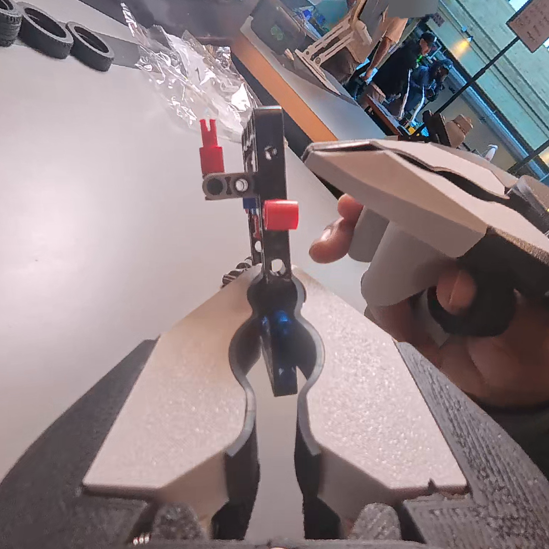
From the viewpoint of this photo, the spot at (307, 288) is 0.117 m away.
The spot at (307, 288) lies at a distance from the spot at (254, 17) of about 0.822 m.
The camera depth at the spot at (120, 355) is 0.193 m.
The distance between the camera and the spot at (426, 372) comes out to 0.085 m.
